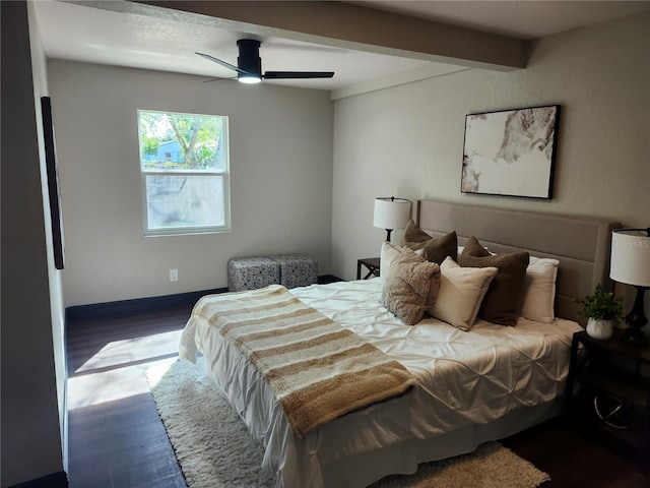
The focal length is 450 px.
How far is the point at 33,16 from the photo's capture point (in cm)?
252

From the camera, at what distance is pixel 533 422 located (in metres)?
2.67

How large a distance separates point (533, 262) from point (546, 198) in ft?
1.59

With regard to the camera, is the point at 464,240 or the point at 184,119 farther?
the point at 184,119

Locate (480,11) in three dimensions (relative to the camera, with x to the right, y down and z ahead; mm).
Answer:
(898, -1337, 2564)

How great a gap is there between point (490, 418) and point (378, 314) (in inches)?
35.7

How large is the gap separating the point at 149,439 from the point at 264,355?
899 mm

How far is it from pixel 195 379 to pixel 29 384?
4.30 feet

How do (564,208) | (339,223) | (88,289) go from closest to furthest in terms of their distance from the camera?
(564,208) → (88,289) → (339,223)

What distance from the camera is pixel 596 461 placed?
94.5 inches

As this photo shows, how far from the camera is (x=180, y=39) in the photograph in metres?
3.26

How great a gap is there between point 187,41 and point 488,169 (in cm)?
249

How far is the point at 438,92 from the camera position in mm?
3959

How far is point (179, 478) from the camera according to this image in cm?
223

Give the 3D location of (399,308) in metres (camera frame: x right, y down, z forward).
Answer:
(0.48, 0.42, 2.88)

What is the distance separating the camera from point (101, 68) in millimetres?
4168

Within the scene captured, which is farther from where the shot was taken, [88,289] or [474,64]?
[88,289]

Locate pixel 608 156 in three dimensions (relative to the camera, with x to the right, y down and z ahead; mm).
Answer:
(1751, -542, 2746)

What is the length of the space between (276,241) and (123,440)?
3.15 m

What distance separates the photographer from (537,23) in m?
2.78

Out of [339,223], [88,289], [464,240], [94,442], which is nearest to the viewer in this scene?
[94,442]

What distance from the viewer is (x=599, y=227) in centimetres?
269

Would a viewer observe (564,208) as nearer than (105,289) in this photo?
Yes
